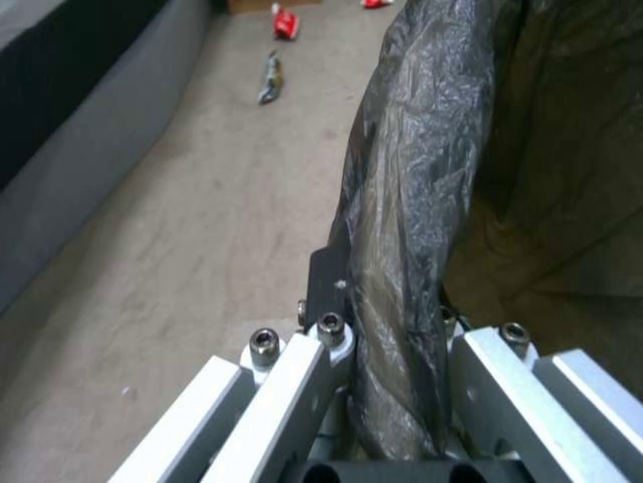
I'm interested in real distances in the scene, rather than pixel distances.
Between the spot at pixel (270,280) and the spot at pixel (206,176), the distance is 33.0 cm.
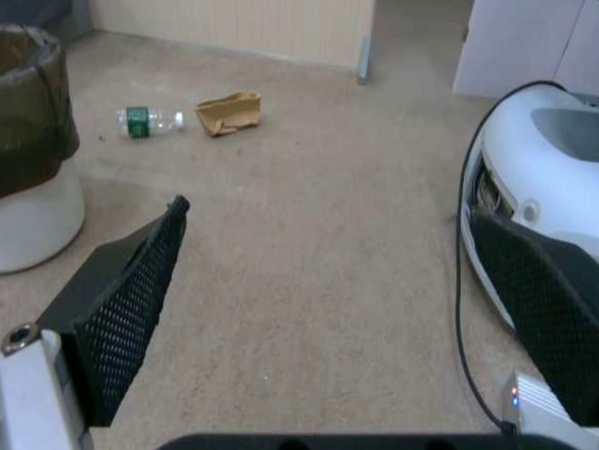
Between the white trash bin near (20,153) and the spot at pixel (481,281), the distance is 79.5 cm.
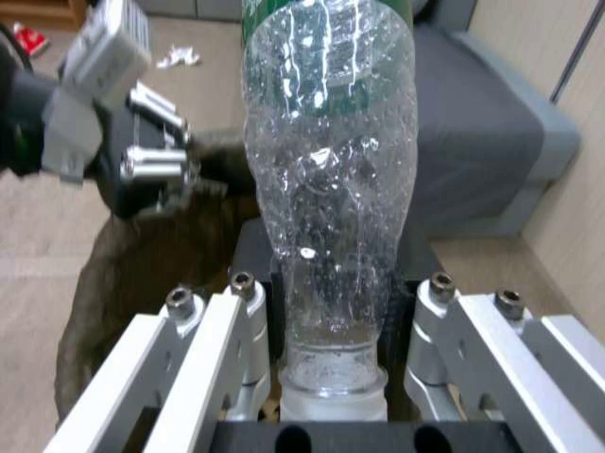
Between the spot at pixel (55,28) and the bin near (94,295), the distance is 189.2 cm.
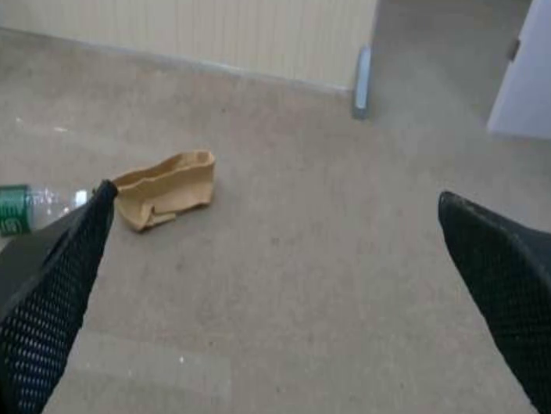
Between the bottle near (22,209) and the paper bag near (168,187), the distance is 23.5 cm.
